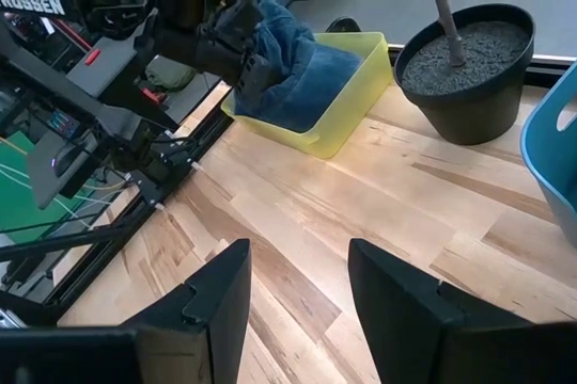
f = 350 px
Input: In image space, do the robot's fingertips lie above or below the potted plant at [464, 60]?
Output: In the picture, the robot's fingertips are below the potted plant at [464, 60].
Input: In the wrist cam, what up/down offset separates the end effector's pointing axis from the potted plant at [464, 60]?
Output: Should be 6.0 cm up.
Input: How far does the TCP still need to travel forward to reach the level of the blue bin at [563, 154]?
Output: Roughly 16.1 cm ahead of the tips.
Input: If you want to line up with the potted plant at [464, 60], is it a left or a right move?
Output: Hmm, right.
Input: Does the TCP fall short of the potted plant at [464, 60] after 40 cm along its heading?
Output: Nope
